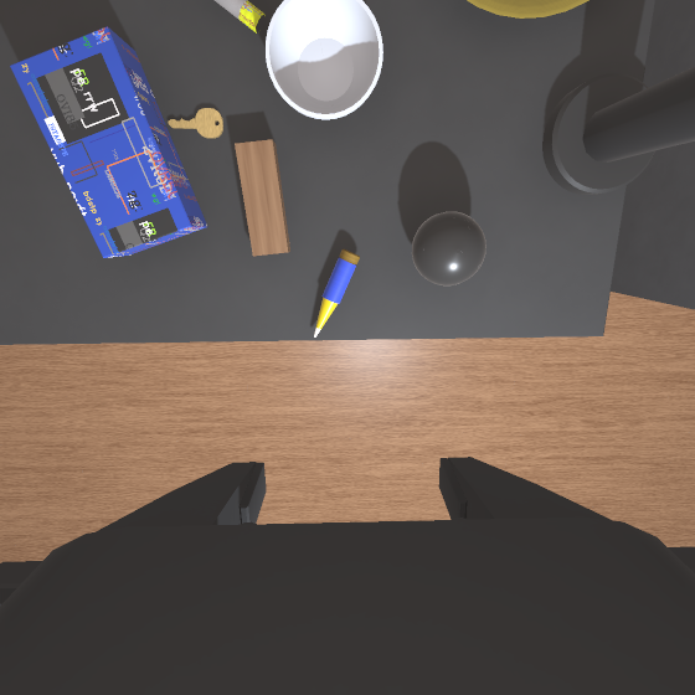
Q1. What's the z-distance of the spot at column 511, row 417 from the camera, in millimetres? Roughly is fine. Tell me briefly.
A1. Roughly 1331mm.

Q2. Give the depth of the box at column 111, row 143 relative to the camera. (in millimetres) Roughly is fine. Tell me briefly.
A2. Looks like 316mm.

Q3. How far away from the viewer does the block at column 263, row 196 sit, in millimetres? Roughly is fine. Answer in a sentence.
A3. That's 352mm.

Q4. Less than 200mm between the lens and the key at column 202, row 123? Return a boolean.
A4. False

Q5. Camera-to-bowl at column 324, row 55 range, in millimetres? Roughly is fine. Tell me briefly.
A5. Somewhere near 339mm.

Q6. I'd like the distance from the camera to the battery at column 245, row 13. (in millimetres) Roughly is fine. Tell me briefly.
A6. Somewhere near 322mm.

